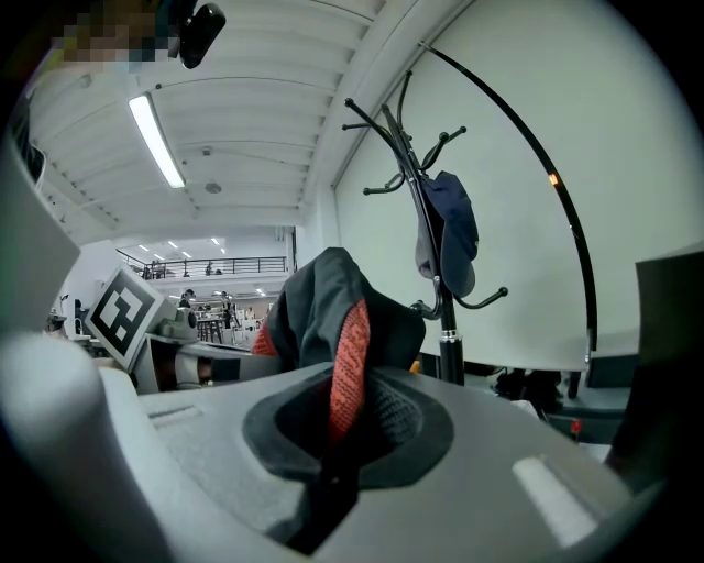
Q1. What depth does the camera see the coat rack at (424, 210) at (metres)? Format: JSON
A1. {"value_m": 0.341}

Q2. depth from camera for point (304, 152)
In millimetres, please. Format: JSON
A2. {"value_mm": 1694}

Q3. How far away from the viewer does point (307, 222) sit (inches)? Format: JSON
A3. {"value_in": 100.1}

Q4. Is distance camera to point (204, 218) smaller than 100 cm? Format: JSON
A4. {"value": false}

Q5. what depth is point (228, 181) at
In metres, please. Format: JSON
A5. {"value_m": 1.789}

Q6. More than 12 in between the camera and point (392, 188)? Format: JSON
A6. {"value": true}

